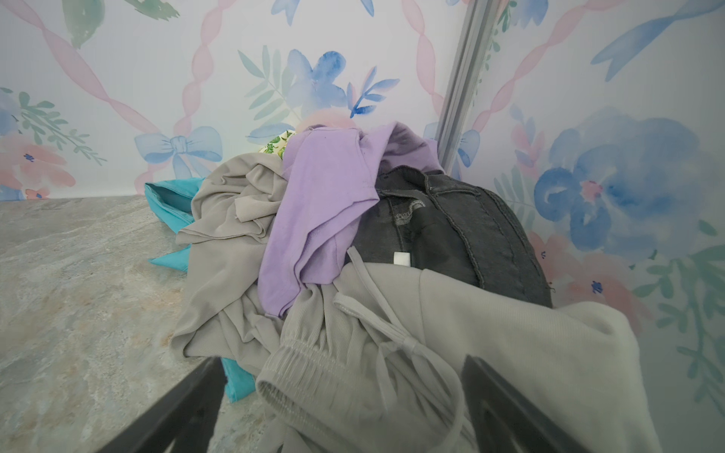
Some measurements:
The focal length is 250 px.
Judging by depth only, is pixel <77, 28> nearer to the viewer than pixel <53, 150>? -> Yes
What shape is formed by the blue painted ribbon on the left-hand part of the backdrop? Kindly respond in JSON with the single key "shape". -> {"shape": "bow"}
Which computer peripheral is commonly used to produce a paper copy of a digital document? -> A printer is commonly used to produce a paper copy of a digital document.
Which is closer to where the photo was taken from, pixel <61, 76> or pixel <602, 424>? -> pixel <602, 424>
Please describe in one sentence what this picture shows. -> A heap of crumpled garments and fabrics in grey, lavender, black and turquoise lies in front of pale panels painted with flowers, ribbons and bows, with the dark, blurred tips of a gripper at the lower edge.
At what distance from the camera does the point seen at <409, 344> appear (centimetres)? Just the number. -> 16.4
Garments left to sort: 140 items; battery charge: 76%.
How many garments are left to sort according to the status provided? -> There are 140 garments left to sort.
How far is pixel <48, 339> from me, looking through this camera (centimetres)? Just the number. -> 26.0
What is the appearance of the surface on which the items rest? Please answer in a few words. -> A mottled, stone-like beige-grey surface.
